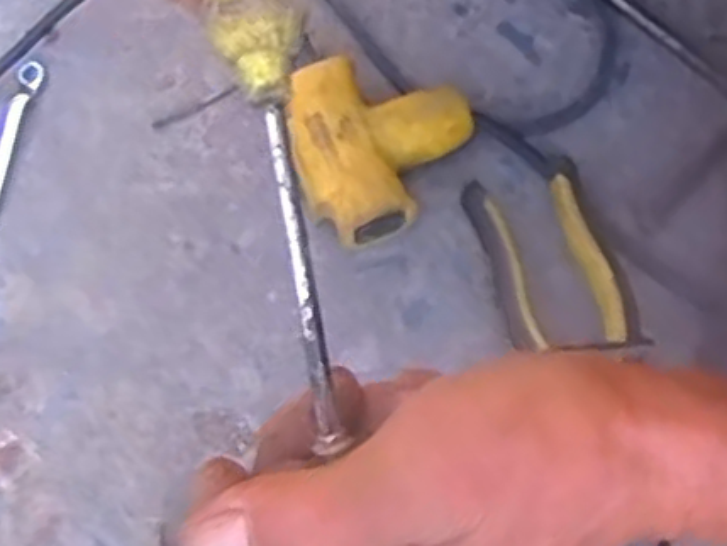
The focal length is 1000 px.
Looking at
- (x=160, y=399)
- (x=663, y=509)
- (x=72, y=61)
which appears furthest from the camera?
(x=72, y=61)

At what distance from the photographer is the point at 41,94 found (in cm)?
51.4

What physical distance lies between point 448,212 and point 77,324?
188mm

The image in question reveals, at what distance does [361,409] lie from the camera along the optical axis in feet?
0.961

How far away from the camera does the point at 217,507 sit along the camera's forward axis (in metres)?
0.230

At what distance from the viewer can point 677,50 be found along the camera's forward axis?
512 millimetres

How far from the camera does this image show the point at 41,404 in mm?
471

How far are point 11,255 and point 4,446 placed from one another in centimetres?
9.4

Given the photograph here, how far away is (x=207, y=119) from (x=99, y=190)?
0.066 meters

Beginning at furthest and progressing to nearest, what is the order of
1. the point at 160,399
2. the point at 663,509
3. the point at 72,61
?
the point at 72,61
the point at 160,399
the point at 663,509

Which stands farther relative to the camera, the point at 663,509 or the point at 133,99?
the point at 133,99

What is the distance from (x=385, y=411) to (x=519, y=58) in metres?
0.282

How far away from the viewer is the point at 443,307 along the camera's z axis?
0.476m

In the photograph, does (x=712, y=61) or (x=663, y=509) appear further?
(x=712, y=61)

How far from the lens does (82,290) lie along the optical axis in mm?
492

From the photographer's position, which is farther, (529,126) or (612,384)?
(529,126)

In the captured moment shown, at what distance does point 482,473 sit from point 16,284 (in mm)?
330

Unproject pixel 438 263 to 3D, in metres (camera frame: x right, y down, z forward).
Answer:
(0.036, -0.005, 0.486)

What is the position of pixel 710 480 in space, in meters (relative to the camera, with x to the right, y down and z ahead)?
(0.086, 0.051, 0.246)

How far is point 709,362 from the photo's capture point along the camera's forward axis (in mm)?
449

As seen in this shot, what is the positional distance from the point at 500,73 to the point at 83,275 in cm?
23.4

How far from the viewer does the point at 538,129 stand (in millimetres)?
499

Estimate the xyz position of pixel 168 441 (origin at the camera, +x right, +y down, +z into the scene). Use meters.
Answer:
(-0.091, 0.079, 0.467)
